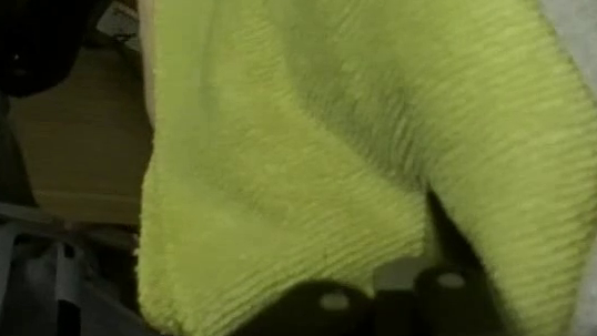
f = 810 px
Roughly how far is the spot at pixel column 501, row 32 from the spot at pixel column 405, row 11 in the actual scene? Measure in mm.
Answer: around 16mm
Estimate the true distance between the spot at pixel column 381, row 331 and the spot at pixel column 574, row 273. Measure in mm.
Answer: around 30mm
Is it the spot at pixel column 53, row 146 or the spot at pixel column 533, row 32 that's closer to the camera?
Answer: the spot at pixel column 533, row 32
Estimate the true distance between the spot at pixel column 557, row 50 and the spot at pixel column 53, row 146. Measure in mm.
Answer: around 1165mm
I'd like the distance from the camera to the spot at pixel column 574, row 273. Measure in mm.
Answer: around 115mm
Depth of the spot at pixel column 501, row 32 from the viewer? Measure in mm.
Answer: around 121mm
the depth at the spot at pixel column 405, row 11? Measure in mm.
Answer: around 128mm
